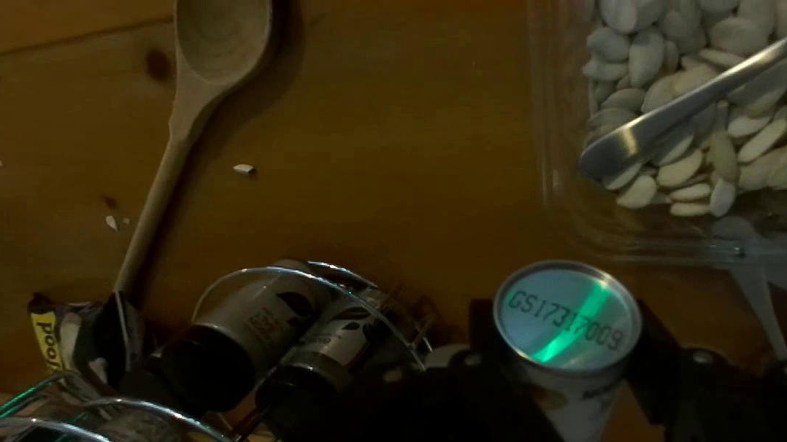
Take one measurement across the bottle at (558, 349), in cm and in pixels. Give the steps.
Physical size ≈ 3.6 cm
Opposite edges: (494, 325), (623, 374)
Size in the image = √((623 - 494)² + (374 - 325)²) = 138 px
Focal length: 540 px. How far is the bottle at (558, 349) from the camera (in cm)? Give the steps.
Distance from the camera = focal length × physical size / size in the image = 540 × 3.6 / 138 = 14.1 cm
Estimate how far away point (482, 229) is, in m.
0.291
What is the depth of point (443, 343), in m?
0.335
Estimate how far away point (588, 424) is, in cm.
15.0
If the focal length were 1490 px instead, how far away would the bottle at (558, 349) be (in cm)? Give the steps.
Distance from the camera = focal length × physical size / size in the image = 1490 × 3.6 / 138 = 38.9 cm
